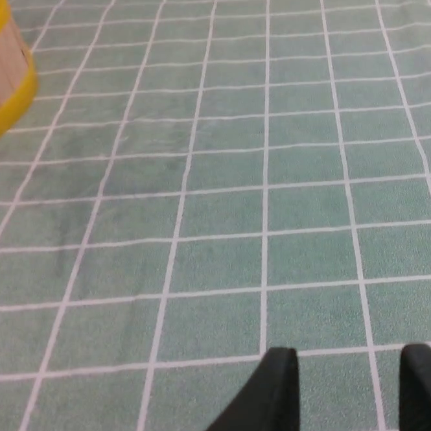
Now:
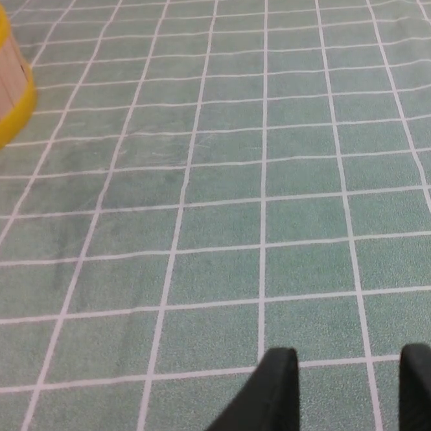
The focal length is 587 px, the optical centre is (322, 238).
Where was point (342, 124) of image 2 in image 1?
[345, 111]
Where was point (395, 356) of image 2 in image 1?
[397, 345]
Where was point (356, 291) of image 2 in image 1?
[358, 280]
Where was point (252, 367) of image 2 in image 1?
[254, 359]
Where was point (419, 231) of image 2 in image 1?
[422, 220]
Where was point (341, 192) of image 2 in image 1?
[344, 180]
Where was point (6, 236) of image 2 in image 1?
[8, 223]
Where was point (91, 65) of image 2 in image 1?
[92, 50]
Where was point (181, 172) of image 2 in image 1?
[182, 159]
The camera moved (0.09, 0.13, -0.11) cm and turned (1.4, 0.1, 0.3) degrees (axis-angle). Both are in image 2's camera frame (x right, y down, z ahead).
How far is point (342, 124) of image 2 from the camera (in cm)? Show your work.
Same point in image 1: (345, 111)
Lens distortion: small
With the camera's turn undone = (345, 111) rotated by (-1.4, -0.1, -0.3) degrees = (343, 126)
Shift in y = 126 - 124 = 2 px, too small to triangulate
Depth by eye: about 40.0 cm
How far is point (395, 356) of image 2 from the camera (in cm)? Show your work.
Same point in image 1: (397, 345)
Lens distortion: small
With the camera's turn undone = (397, 345) rotated by (-1.4, -0.1, -0.3) degrees = (397, 359)
Shift in y = 359 - 356 = 3 px, too small to triangulate
Depth by eye: about 26.0 cm
